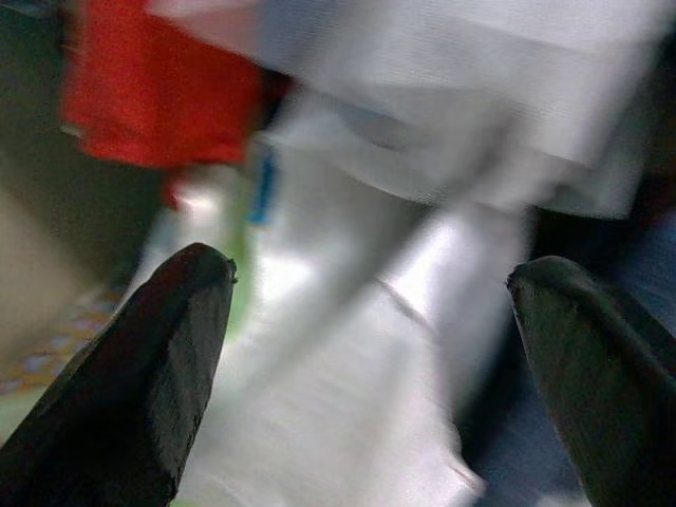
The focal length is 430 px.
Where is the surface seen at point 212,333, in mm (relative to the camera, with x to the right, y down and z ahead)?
(-26, 17, 87)

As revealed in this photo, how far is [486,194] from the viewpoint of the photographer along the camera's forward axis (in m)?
0.163

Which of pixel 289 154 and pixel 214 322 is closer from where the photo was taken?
pixel 214 322

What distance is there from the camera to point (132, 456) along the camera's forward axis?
0.059m

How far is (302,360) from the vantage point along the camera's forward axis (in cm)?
20.4

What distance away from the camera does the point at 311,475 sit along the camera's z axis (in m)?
0.215

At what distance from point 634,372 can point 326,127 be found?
18.2cm

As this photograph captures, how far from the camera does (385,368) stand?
19.2cm

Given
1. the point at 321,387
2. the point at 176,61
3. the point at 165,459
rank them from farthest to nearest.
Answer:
the point at 321,387 > the point at 176,61 > the point at 165,459

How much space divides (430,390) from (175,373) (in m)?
0.156

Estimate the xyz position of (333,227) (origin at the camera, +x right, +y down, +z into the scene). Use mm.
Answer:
(-4, -13, 240)

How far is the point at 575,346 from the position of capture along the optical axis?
0.246 feet

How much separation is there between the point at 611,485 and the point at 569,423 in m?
0.012

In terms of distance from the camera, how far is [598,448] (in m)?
0.070

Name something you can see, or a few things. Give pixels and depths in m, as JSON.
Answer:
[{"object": "red garment", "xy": [157, 95], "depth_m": 0.151}]

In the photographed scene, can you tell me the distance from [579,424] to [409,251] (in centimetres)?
11.7

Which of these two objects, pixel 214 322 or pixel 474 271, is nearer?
pixel 214 322

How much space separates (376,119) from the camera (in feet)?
0.476
